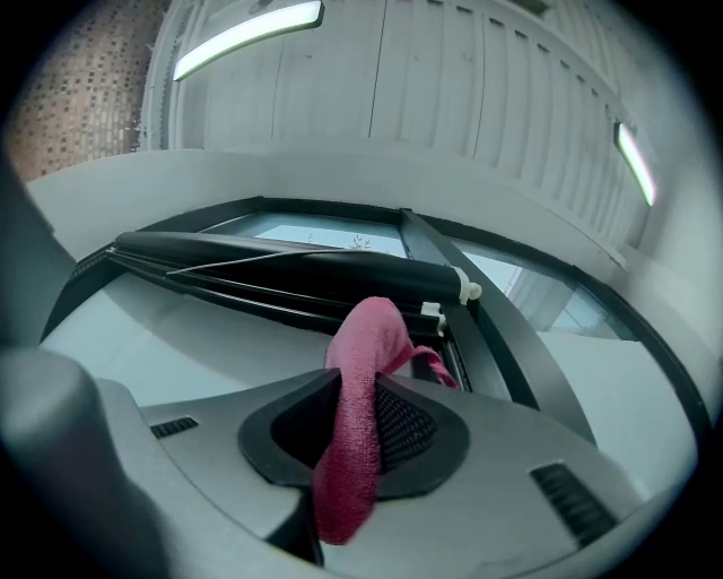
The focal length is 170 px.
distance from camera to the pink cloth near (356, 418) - 8 cm
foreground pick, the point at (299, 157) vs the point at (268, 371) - the point at (268, 371)
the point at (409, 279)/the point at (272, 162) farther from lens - the point at (272, 162)
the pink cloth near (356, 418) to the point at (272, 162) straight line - 135 cm
